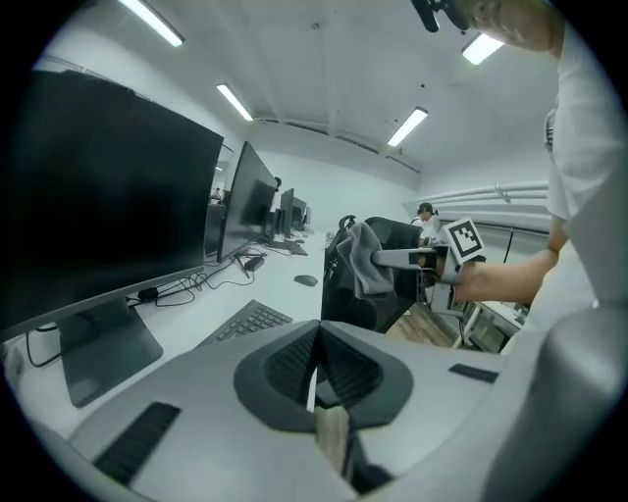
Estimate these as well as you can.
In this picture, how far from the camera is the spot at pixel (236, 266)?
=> 62.4 cm
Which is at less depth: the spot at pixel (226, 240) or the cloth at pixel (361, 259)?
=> the cloth at pixel (361, 259)
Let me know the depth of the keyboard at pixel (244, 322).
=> 31.2 cm
